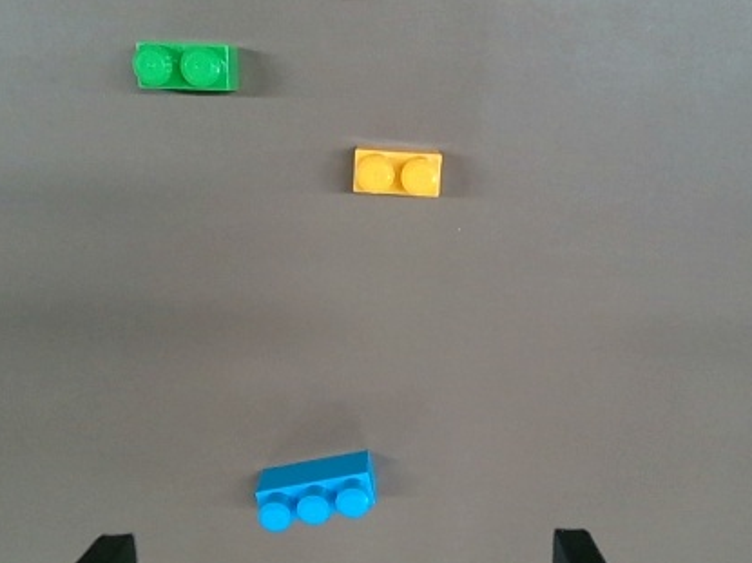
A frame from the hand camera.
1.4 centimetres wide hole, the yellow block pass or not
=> No
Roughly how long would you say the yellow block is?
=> Approx. 6.1 centimetres
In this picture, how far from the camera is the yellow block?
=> Approx. 50.5 centimetres
